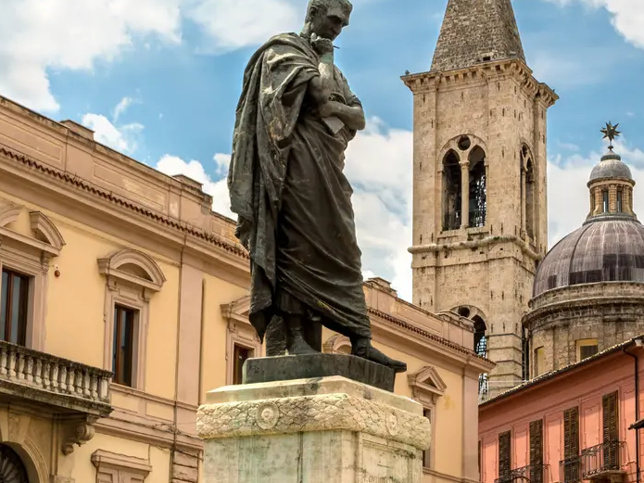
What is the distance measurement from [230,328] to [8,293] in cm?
616

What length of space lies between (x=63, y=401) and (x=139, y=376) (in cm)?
298

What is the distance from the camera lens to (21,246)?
27262mm

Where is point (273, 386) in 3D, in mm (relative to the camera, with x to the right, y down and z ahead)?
(-277, 833, 9800)

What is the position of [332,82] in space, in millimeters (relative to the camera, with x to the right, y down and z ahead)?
(62, -962, 10235)

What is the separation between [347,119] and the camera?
10319mm

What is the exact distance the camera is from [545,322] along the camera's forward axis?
65.5m

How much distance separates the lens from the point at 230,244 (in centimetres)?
3226

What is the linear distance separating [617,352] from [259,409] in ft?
108

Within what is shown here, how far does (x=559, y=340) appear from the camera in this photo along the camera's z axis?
211 feet

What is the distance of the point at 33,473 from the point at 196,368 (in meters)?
4.81

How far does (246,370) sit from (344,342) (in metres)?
25.4

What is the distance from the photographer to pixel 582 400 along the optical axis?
45550 millimetres

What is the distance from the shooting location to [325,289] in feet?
33.4

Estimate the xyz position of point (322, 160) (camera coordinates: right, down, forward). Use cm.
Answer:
(0, -48, 1018)

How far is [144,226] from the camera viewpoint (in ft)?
97.8

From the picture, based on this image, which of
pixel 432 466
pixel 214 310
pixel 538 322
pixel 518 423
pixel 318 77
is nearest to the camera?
pixel 318 77

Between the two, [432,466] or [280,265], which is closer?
[280,265]

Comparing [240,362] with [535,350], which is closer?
[240,362]

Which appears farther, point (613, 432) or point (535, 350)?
point (535, 350)

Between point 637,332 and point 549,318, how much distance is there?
150 inches

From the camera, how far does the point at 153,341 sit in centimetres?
2999

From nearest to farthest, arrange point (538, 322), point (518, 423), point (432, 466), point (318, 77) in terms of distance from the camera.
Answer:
1. point (318, 77)
2. point (432, 466)
3. point (518, 423)
4. point (538, 322)
